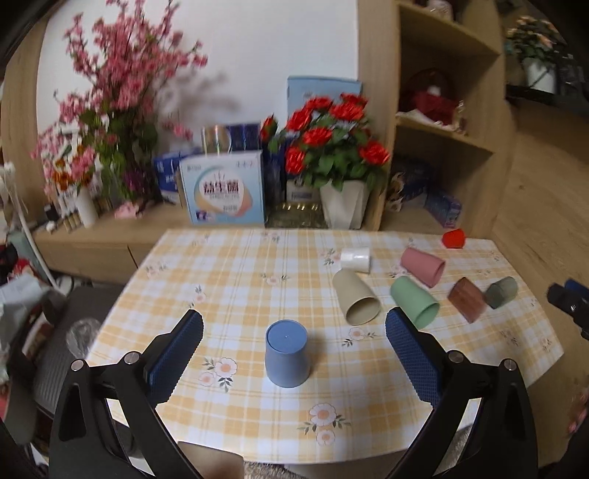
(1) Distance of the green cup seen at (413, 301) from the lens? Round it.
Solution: Approximately 37 cm
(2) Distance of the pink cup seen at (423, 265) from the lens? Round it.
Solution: Approximately 47 cm
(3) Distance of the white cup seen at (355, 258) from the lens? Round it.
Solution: Approximately 50 cm
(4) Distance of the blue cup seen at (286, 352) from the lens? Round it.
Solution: Approximately 25 cm
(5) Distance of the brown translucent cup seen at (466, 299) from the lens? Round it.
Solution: Approximately 37 cm
